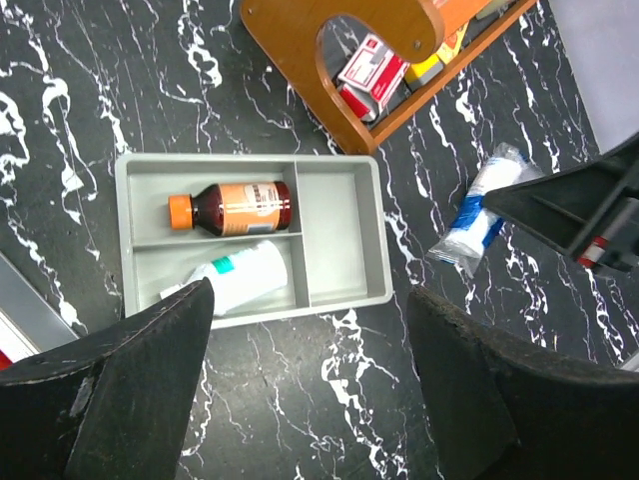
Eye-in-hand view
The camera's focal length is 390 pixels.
Estimate depth: pixel (25, 296). Use centimeters.
25.9
How far into the scene is pixel (414, 14), counting from the camera (centimeters)?
25.1
Checking: how far is pixel (255, 62) from my camera right now (centimeters)?
38.6
How far away from the viewer does pixel (503, 264) sit (centimeters)?
48.6
Along the viewing direction, how far away is pixel (437, 163) (centimeters)?
46.2
camera to pixel (100, 251) distance pls
Use centimeters.
31.7
Depth to pixel (410, 47), please. Use centimeters.
26.9
